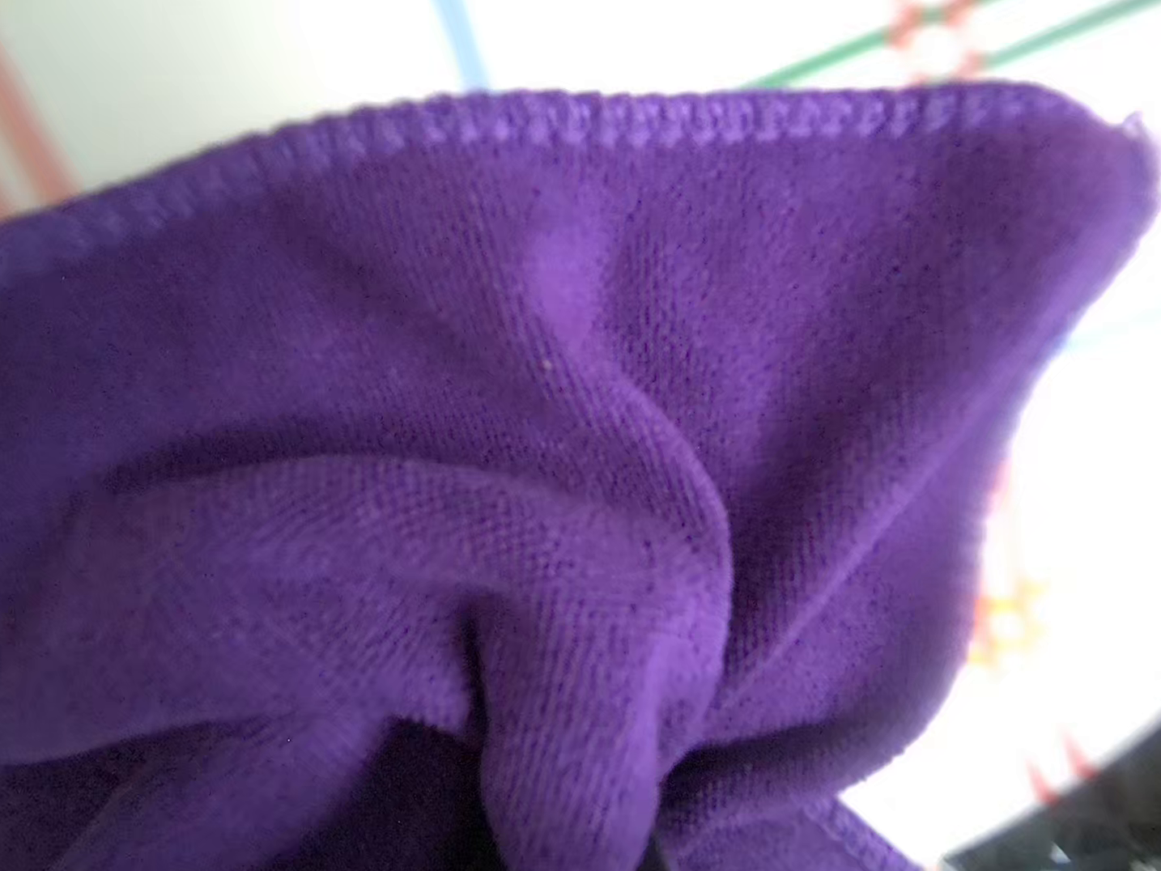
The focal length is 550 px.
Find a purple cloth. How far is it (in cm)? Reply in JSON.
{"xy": [480, 393], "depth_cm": 6.5}
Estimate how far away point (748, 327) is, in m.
0.07
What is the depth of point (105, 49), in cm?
6.0
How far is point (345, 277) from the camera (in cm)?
6.3
